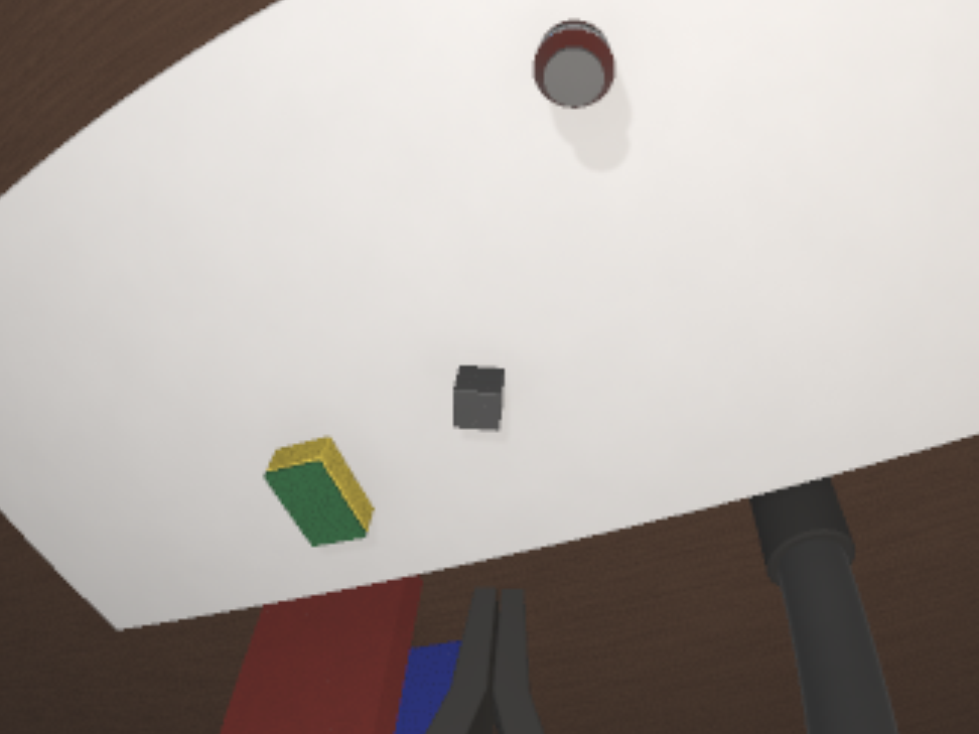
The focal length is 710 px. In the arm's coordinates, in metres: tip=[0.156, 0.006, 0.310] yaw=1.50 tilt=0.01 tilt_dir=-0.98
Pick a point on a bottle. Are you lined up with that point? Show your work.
Bottle: pixel (575, 64)
Spot straight below the gripper: (555, 124)
Gap right in the picture ≈ 0.012 m
Gap up in the picture ≈ 0.054 m
Picture right, in the arm's axes = (cos(yaw), sin(yaw)) = (cos(1.50), sin(1.50)) = (0.071, 0.997)
Picture up, in the arm's axes = (-sin(yaw), cos(yaw)) = (-0.997, 0.071)
Move = gap right × picture right + gap up × picture up = 0.012 × (0.071, 0.997) + 0.054 × (-0.997, 0.071) = (-0.053, 0.016) m
Goal = tip + move = (0.156, 0.006) + (-0.053, 0.016) = (0.103, 0.022) m
Distance to move = √((-0.053)² + 0.016²) = 0.055 m
Lined up (within 0.02 m)? 0.055 ≥ 0.02, so no
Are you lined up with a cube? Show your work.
Cube: pixel (478, 397)
Spot straight below the gripper: (555, 124)
Gap right in the picture ≈ -0.052 m
Gap up in the picture ≈ -0.191 m
Picture right, in the arm's axes = (cos(yaw), sin(yaw)) = (cos(1.50), sin(1.50)) = (0.071, 0.997)
Picture up, in the arm's axes = (-sin(yaw), cos(yaw)) = (-0.997, 0.071)
Move = gap right × picture right + gap up × picture up = -0.052 × (0.071, 0.997) + (-0.191) × (-0.997, 0.071) = (0.187, -0.065) m
Goal = tip + move = (0.156, 0.006) + (0.187, -0.065) = (0.343, -0.059) m
Distance to move = √(0.187² + (-0.065)²) = 0.198 m
Lined up (within 0.02 m)? 0.198 ≥ 0.02, so no
